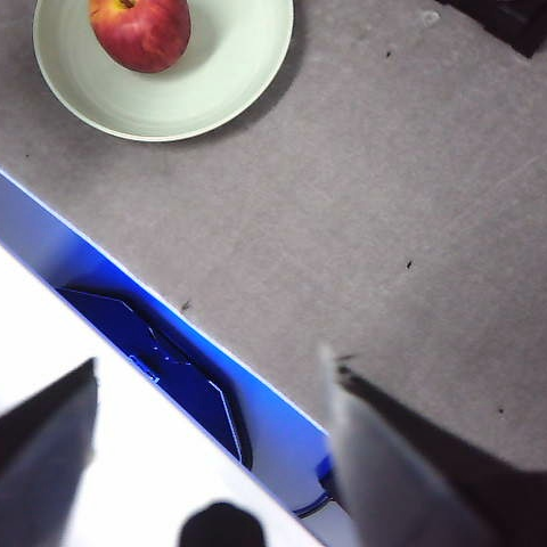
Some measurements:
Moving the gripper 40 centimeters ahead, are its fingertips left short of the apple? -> No
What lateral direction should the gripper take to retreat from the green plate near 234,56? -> Left
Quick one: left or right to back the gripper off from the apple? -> Right
